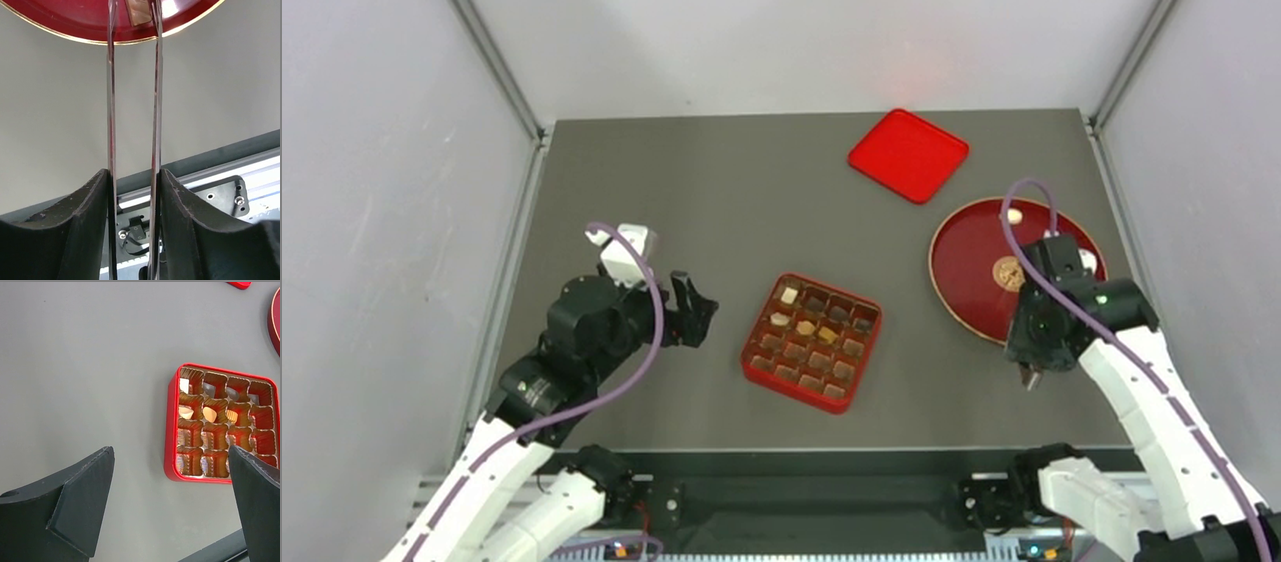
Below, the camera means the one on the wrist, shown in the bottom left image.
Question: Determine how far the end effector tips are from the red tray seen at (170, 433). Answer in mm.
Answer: 202

